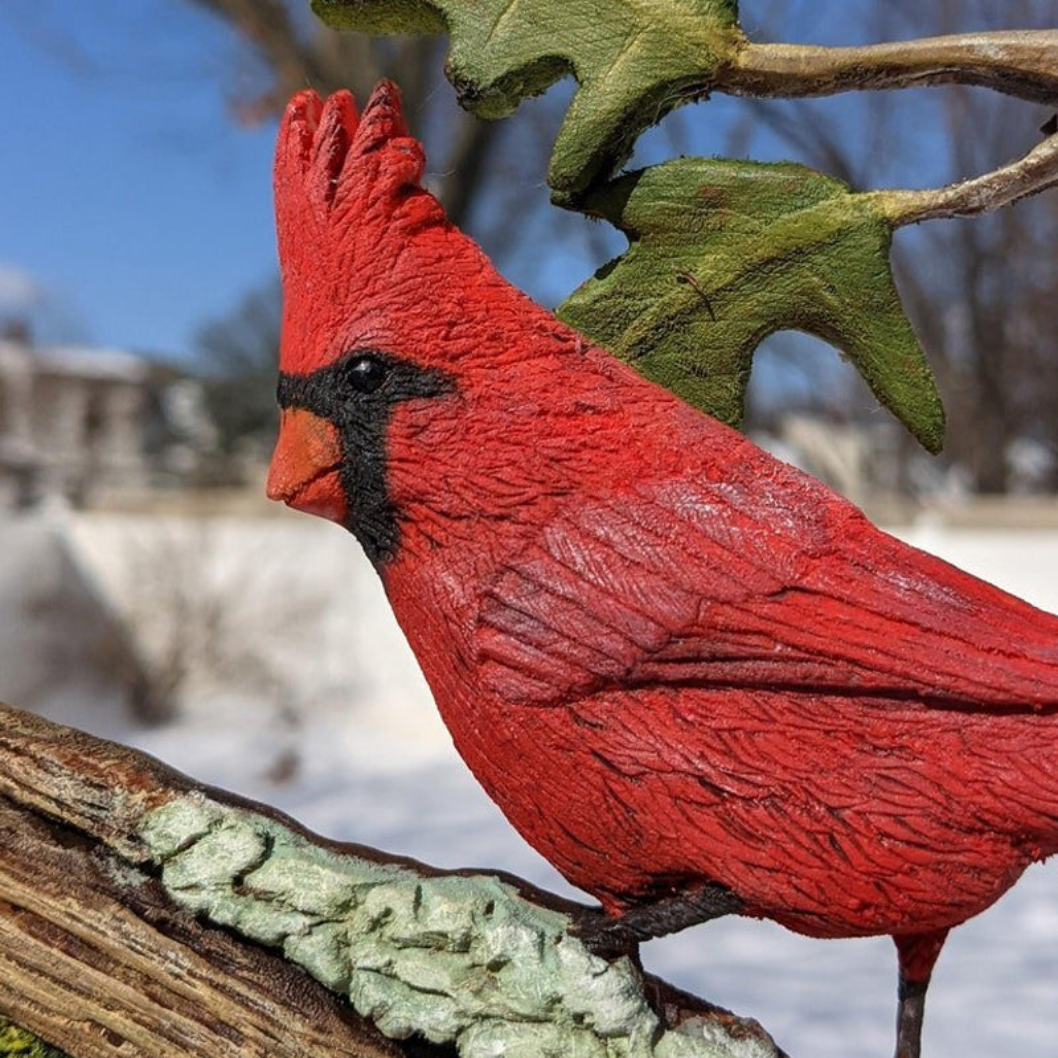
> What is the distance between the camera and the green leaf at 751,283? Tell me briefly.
In this image, the depth of the green leaf at 751,283 is roughly 22.9 centimetres.
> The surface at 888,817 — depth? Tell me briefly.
The camera is separated from the surface at 888,817 by 20.2 centimetres.
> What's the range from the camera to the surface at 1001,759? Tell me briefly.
The estimated depth of the surface at 1001,759 from the camera is 20.0 centimetres.
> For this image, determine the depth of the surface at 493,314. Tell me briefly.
In this image, the depth of the surface at 493,314 is roughly 22.0 centimetres.
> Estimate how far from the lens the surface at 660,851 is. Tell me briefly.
From the lens, the surface at 660,851 is about 20.9 centimetres away.
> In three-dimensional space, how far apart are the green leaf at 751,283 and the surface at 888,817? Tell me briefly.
Between the green leaf at 751,283 and the surface at 888,817, the distance is 7.4 centimetres.
